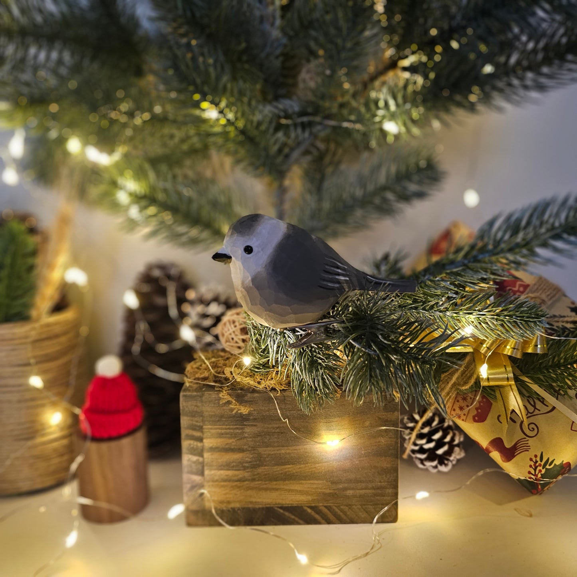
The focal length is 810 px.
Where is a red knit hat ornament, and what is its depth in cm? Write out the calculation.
Position in the image: (111, 402)
Edges: (109, 438), (112, 355)
Size in the image = √((112 − 109)² + (438 − 355)²) = 83 px
Actual size ≈ 5.1 cm
Depth = focal length × actual size ÷ size in the image = 810 × 5.1 ÷ 83 = 49.8 cm
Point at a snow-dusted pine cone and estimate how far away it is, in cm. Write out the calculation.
Position in the image: (433, 441)
Edges: (408, 414), (454, 464)
Size in the image = √((454 − 408)² + (464 − 414)²) = 68 px
Actual size ≈ 4.1 cm
Depth = focal length × actual size ÷ size in the image = 810 × 4.1 ÷ 68 = 48.8 cm
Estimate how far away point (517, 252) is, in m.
0.457
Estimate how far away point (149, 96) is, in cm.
53.8
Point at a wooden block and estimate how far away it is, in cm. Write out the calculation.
Position in the image: (286, 460)
Edges: (182, 451), (397, 470)
Size in the image = √((397 − 182)² + (470 − 451)²) = 216 px
Actual size ≈ 11.9 cm
Depth = focal length × actual size ÷ size in the image = 810 × 11.9 ÷ 216 = 44.6 cm
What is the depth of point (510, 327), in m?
0.403
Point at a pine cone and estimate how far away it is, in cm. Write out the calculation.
Position in the image: (161, 350)
Edges: (153, 456), (177, 267)
Size in the image = √((177 − 153)² + (456 − 267)²) = 191 px
Actual size ≈ 14.3 cm
Depth = focal length × actual size ÷ size in the image = 810 × 14.3 ÷ 191 = 60.6 cm
